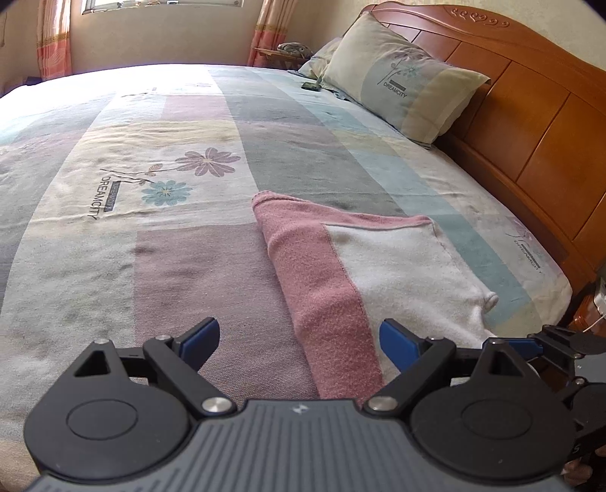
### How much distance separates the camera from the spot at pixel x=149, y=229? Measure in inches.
12.2 in.

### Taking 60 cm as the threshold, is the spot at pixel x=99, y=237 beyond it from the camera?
No.

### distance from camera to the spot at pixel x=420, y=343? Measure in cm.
11.1 cm.

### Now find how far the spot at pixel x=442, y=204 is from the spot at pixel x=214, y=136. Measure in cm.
50.3 cm.

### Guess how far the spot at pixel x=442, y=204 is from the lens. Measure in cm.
56.0 cm.

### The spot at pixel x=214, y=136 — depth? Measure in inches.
20.4 in.

